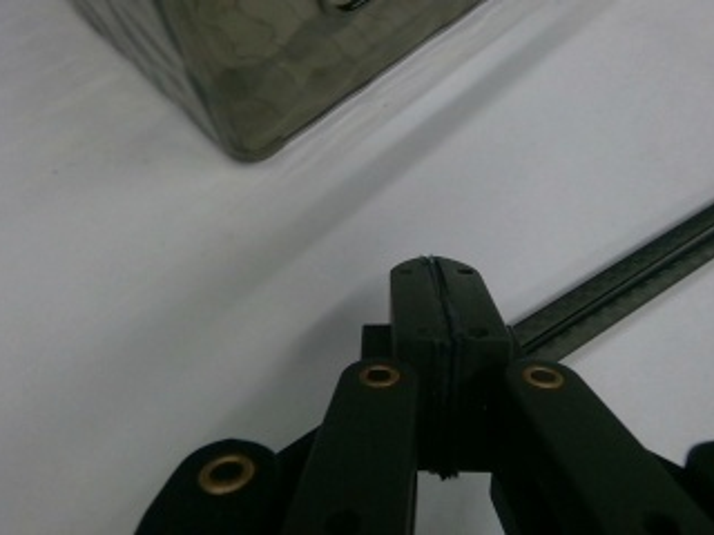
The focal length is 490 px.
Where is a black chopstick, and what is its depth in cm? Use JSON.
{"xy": [690, 224], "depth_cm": 13.4}
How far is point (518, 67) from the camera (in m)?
0.158
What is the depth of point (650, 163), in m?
0.143
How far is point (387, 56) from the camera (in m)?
0.151
